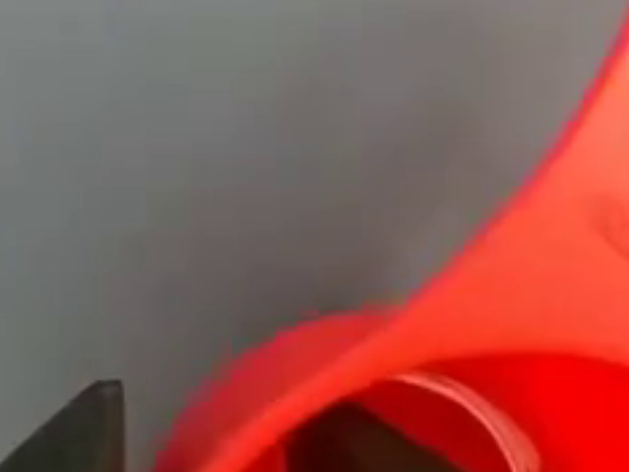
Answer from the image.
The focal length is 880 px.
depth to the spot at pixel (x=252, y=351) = 0.122m.
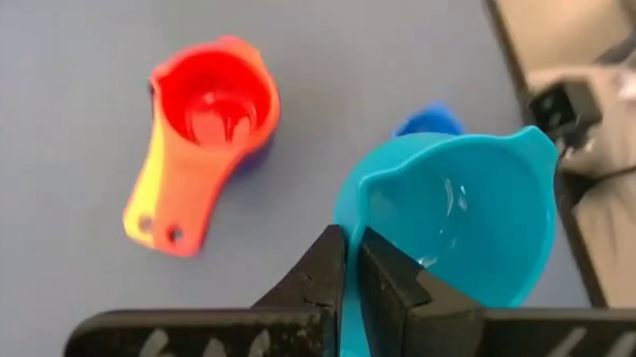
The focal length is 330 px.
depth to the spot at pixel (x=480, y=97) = 0.328m.
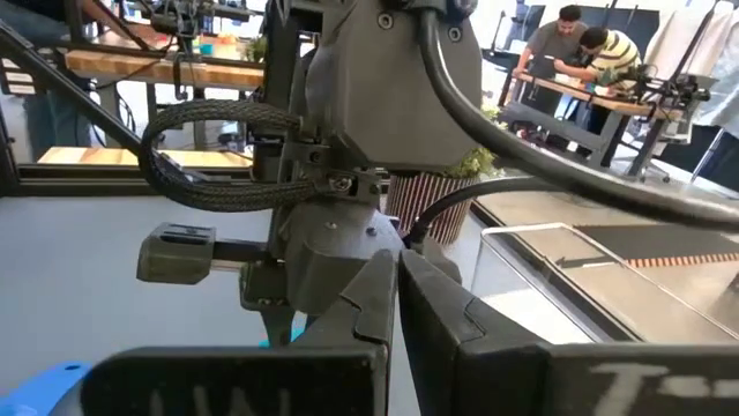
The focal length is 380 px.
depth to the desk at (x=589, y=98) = 2.607m.
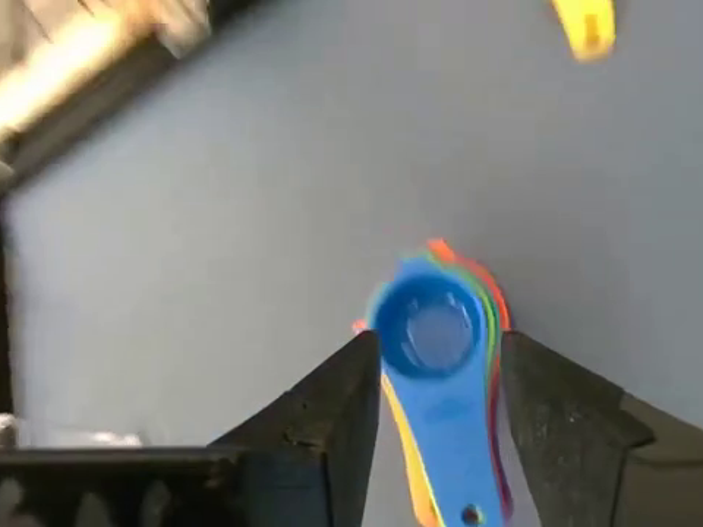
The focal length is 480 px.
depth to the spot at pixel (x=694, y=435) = 0.057m.
